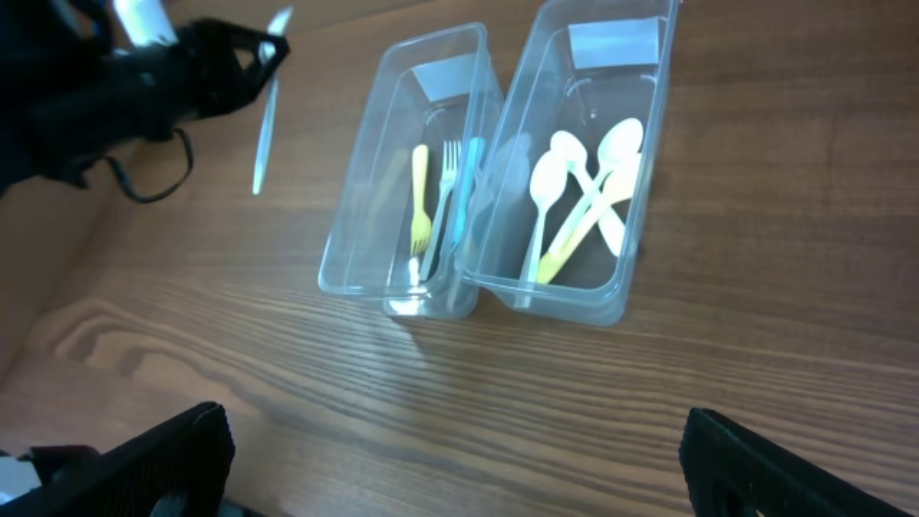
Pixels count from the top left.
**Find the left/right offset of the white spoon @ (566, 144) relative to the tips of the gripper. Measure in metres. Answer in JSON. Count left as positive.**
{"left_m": -0.113}

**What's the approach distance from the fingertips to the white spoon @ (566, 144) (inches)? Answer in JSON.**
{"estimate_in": 16.6}

